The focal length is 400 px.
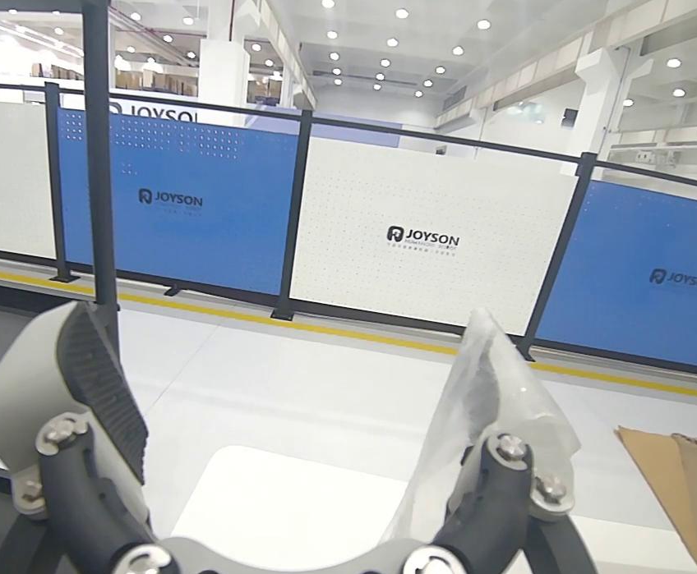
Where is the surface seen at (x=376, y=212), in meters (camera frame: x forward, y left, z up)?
(2.236, -0.148, 0.409)

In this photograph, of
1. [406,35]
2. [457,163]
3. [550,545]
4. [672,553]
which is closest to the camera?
[550,545]

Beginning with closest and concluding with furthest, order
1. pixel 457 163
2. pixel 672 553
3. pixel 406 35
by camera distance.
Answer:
pixel 672 553
pixel 457 163
pixel 406 35

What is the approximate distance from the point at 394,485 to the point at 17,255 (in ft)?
9.47

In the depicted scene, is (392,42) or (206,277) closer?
(206,277)

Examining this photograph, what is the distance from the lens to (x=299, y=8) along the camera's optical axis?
609.5cm

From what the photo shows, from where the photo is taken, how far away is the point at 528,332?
2.46 m

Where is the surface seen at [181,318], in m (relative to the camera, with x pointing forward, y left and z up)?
(2.174, 0.965, -0.177)

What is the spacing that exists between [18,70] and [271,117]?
4.16m

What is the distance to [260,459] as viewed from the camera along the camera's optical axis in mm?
446

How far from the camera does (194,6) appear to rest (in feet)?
17.50

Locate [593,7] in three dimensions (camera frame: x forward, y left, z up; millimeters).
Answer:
(5197, -3020, 3453)

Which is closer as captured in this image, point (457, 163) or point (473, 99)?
point (457, 163)

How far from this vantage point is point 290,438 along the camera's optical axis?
53.58 inches

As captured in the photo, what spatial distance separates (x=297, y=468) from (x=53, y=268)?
2677 millimetres

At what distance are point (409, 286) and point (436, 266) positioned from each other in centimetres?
18.5

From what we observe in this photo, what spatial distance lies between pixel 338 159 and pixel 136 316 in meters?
1.42

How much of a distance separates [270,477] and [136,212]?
7.292ft

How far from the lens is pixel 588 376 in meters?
2.33

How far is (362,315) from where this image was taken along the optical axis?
2443 millimetres

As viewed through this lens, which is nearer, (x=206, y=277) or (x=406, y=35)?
(x=206, y=277)

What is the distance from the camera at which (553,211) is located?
2.26 m

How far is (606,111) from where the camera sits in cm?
517.5
